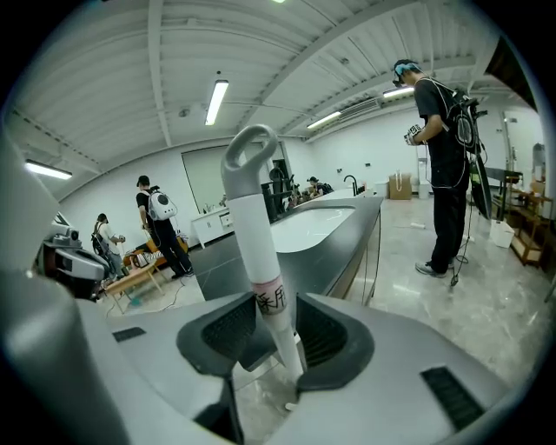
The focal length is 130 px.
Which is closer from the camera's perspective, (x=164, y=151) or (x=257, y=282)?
(x=257, y=282)

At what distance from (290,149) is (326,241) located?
4.847 m

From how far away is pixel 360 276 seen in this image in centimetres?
31.1

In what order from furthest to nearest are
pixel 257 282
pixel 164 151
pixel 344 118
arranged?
pixel 344 118
pixel 164 151
pixel 257 282

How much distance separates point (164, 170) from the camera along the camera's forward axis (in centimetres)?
250.8

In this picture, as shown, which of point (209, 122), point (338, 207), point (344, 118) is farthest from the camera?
point (344, 118)

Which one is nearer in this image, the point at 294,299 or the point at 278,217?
the point at 294,299

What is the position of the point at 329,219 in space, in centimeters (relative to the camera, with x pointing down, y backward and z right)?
(-2.5, -48.1, 19.7)

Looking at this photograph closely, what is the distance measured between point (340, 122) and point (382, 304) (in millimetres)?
4836

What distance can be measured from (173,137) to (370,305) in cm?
438.1

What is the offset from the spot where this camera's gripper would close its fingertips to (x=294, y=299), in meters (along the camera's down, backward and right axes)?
(0.043, -0.052, 0.029)

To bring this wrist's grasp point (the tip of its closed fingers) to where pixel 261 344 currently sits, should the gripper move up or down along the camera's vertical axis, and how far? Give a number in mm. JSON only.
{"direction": "down", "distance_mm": 71}

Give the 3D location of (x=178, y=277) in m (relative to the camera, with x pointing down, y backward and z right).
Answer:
(0.870, -1.818, -1.673)

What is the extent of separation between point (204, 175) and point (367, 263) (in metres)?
3.807

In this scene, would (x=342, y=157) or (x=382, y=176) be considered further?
(x=342, y=157)

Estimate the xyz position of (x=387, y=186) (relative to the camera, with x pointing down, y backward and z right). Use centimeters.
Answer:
(-108.9, -293.0, 299.8)

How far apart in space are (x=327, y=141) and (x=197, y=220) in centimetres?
496.2

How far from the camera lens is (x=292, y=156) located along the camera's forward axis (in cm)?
433.0

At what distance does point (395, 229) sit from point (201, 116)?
13.562 feet

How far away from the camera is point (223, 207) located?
308.0 centimetres

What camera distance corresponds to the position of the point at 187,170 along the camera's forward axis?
111.65 inches

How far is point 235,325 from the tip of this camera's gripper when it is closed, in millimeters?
42

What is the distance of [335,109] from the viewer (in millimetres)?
2839

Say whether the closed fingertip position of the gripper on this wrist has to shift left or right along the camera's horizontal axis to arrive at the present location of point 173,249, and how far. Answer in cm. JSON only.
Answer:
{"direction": "left", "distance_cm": 170.2}

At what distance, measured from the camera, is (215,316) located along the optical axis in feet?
0.200

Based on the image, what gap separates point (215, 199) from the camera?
330.1 cm

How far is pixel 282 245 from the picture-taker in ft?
1.132
